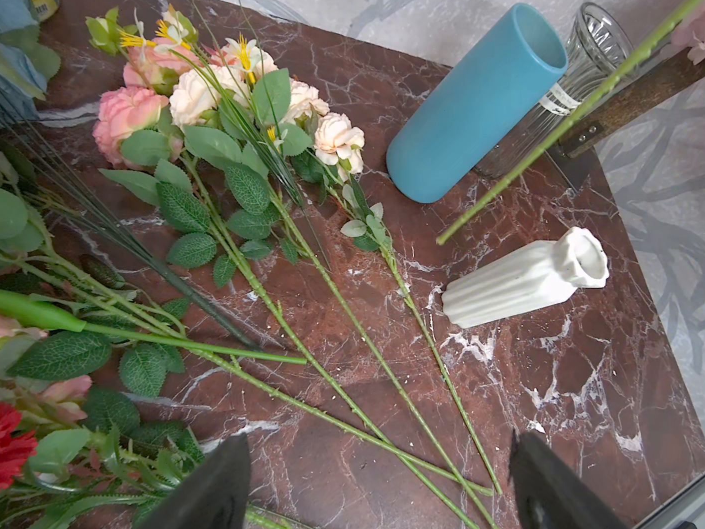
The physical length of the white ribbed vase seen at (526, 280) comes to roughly 18 centimeters.
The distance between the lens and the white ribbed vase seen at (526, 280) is 32 centimeters.
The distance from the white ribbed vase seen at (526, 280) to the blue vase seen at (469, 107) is 17 centimeters.
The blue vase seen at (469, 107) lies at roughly 33 centimeters from the camera.
